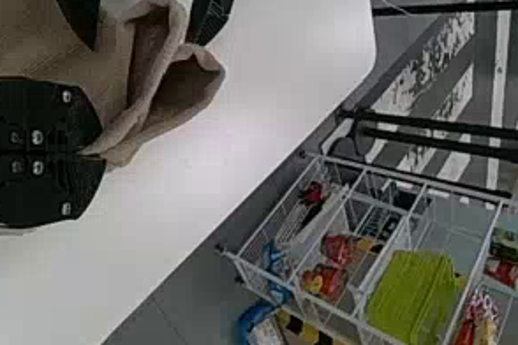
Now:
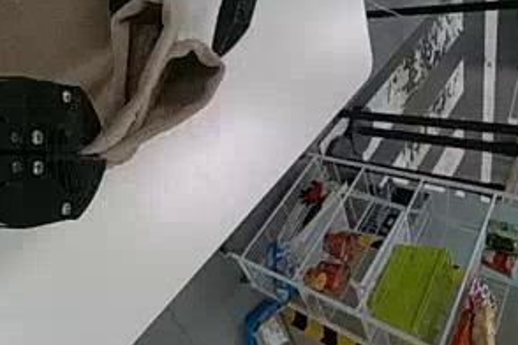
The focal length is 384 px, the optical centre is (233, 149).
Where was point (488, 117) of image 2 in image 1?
[496, 123]
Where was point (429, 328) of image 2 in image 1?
[427, 336]
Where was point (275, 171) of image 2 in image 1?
[264, 167]
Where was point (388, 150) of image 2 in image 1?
[392, 153]
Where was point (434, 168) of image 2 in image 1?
[438, 172]
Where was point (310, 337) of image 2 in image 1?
[305, 341]
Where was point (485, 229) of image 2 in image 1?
[489, 238]
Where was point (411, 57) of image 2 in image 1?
[419, 58]
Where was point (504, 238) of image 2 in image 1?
[510, 248]
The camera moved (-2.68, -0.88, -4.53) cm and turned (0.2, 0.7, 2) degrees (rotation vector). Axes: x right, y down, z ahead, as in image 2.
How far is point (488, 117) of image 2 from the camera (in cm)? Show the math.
Same point in image 1: (496, 123)
Lens distortion: small
Corrected for the turn = (496, 123) rotated by (-0.2, -0.7, -2) degrees = (488, 116)
Shift in y = 116 - 117 = -1 px, too small to triangulate
Estimated depth ~ 537.5 cm
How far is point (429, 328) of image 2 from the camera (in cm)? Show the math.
Same point in image 1: (427, 336)
Lens distortion: small
Corrected for the turn = (427, 336) rotated by (-0.2, -0.7, -2) degrees = (428, 330)
Shift in y = 330 - 328 = 2 px, too small to triangulate
Estimated depth ~ 132.7 cm
